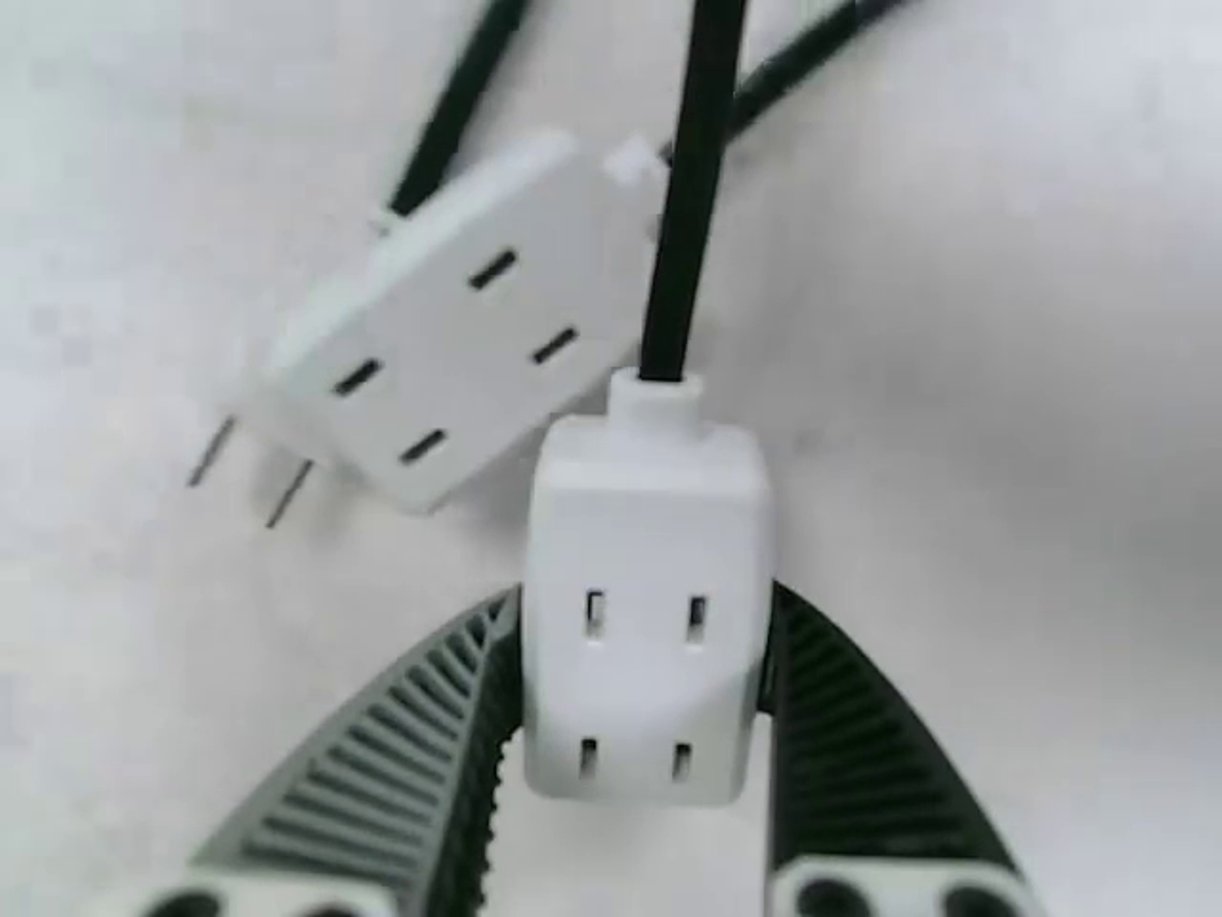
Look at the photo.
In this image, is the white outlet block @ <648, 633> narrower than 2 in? Yes
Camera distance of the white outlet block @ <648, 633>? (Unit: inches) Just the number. 4
